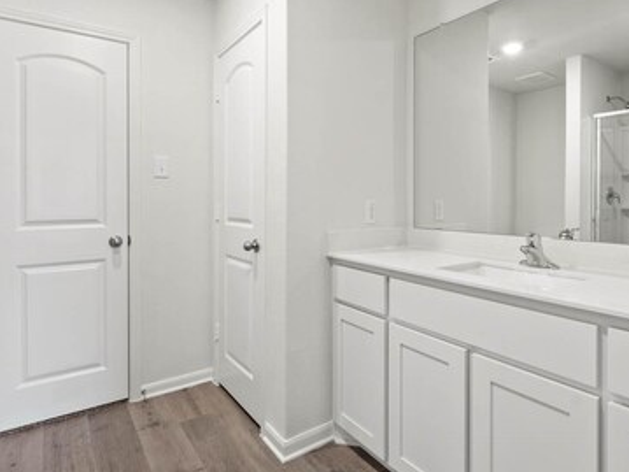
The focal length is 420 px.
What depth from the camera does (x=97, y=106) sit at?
228 centimetres

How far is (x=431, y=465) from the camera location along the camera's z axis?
1558 millimetres

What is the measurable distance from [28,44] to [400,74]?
191 centimetres

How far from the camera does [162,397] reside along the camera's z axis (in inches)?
101

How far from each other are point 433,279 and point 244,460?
1.20m

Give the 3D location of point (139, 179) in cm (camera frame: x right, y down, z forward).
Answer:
(-99, -33, 242)

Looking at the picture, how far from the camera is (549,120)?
168 centimetres

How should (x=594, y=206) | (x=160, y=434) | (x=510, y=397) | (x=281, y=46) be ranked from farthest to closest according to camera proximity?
(x=160, y=434) > (x=281, y=46) > (x=594, y=206) > (x=510, y=397)

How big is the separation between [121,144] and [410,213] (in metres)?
1.66

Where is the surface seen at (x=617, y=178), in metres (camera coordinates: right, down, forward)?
(1.13, -0.22, 1.48)

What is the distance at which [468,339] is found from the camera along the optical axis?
54.4 inches

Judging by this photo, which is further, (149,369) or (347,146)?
(149,369)

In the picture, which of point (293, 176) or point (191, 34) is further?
point (191, 34)

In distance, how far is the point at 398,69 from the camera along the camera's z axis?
7.22 feet

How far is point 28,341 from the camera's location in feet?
7.31

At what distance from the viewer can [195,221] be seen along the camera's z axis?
2.65 metres

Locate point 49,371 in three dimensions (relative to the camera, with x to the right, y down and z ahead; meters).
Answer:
(-1.35, 0.68, 2.29)

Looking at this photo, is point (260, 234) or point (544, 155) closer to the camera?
point (544, 155)

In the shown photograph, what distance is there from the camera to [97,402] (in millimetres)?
2418

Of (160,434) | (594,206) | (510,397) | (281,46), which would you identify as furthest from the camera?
(160,434)

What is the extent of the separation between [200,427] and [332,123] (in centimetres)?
166

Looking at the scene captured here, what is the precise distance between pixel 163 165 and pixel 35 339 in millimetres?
1103

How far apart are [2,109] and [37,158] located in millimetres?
269
